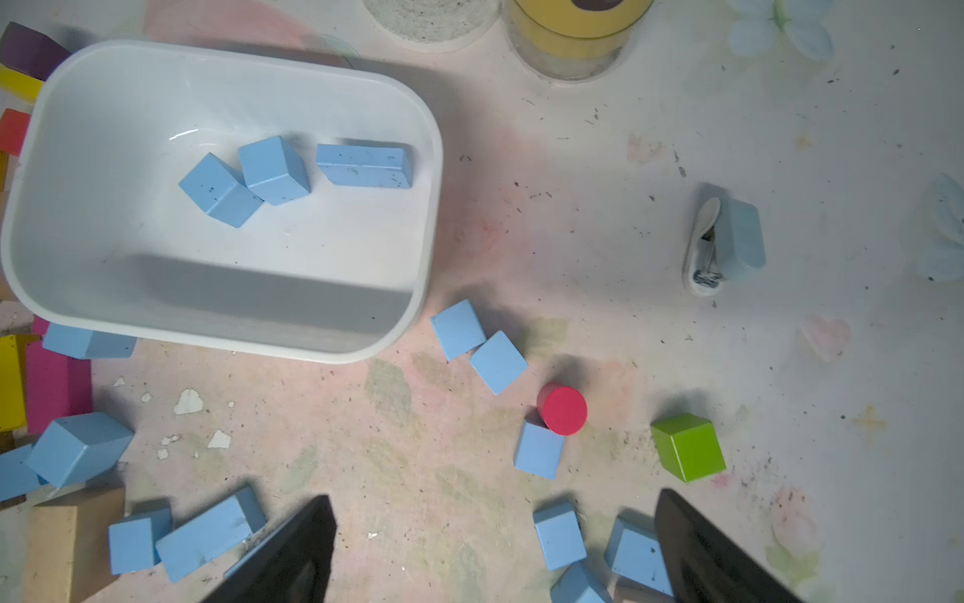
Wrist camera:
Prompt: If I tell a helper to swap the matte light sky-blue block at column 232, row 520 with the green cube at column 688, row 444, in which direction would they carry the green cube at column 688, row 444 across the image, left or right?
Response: left

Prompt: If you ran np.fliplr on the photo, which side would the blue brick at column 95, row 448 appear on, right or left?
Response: right

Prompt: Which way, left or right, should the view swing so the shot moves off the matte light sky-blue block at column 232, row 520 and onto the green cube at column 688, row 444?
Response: right

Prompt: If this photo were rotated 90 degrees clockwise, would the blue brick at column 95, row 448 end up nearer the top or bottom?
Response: top

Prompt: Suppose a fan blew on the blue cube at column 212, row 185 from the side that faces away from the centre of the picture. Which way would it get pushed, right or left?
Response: right

